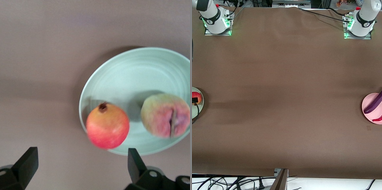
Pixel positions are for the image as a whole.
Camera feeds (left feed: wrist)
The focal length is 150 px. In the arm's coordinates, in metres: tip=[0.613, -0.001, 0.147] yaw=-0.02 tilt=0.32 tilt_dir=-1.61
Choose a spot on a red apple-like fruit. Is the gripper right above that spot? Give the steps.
Red apple-like fruit: pixel (107, 126)
Spot straight below the gripper: (88, 97)
Error right in the image ≈ 0.031 m
Error up in the image ≈ -0.018 m
Image right, in the arm's axes = (cos(yaw), sin(yaw)) = (cos(-0.02), sin(-0.02)) = (1.000, -0.020)
Image up, in the arm's axes = (-sin(yaw), cos(yaw)) = (0.020, 1.000)
Move = error right · image right + error up · image up = 0.031 · (1.000, -0.020) + (-0.018) · (0.020, 1.000) = (0.031, -0.019) m
New position = tip + move = (0.613, -0.001) + (0.031, -0.019) = (0.644, -0.020) m
Distance to move = √(0.031² + (-0.019)²) = 0.036 m
Lined up (within 0.02 m)? 0.036 ≥ 0.02, so no
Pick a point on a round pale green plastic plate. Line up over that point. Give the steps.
Round pale green plastic plate: pixel (133, 75)
Spot straight below the gripper: (88, 97)
Error right in the image ≈ 0.082 m
Error up in the image ≈ 0.038 m
Image right, in the arm's axes = (cos(yaw), sin(yaw)) = (cos(-0.02), sin(-0.02)) = (1.000, -0.020)
Image up, in the arm's axes = (-sin(yaw), cos(yaw)) = (0.020, 1.000)
Move = error right · image right + error up · image up = 0.082 · (1.000, -0.020) + 0.038 · (0.020, 1.000) = (0.083, 0.036) m
New position = tip + move = (0.613, -0.001) + (0.083, 0.036) = (0.696, 0.035) m
Distance to move = √(0.083² + 0.036²) = 0.090 m
Lined up to begin with (within 0.02 m)? 0.090 ≥ 0.02, so no
